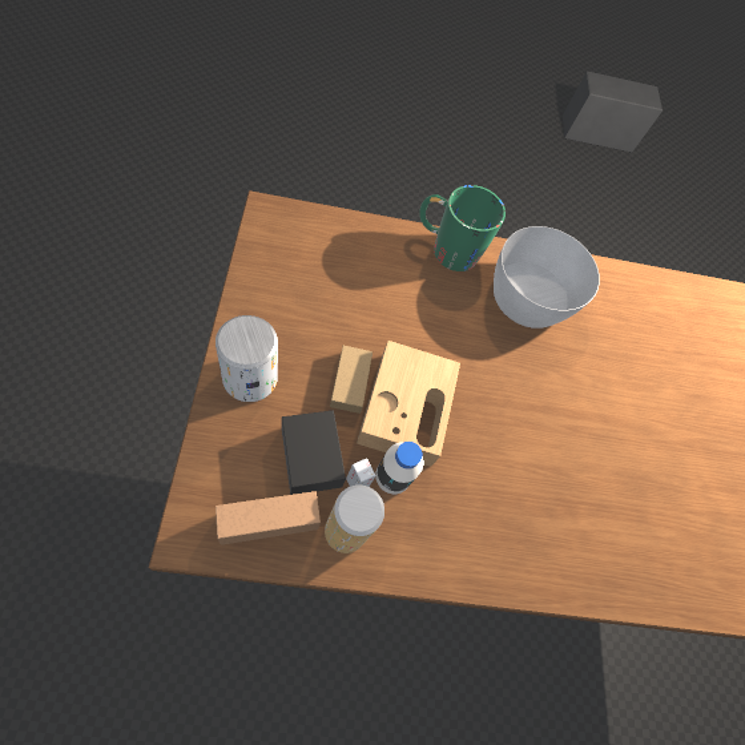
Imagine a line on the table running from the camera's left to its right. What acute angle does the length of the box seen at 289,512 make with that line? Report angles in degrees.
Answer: 10
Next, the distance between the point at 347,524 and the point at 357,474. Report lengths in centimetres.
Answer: 10.0
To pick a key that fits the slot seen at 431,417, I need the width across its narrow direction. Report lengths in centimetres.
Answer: 2.6
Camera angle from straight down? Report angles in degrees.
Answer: 27
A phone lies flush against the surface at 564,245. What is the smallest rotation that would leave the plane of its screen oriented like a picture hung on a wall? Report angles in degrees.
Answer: 6
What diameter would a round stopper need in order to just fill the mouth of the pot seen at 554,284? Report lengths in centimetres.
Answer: 15.4
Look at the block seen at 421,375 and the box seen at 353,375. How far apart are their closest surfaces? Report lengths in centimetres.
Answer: 0.6
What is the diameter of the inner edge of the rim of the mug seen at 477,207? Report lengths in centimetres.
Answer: 8.2
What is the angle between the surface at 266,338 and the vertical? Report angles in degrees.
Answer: 88
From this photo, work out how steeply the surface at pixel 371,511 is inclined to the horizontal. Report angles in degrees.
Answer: 0
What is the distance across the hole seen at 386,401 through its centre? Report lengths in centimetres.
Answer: 3.1
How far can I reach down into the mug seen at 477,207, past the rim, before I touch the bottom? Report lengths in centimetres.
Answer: 10.6
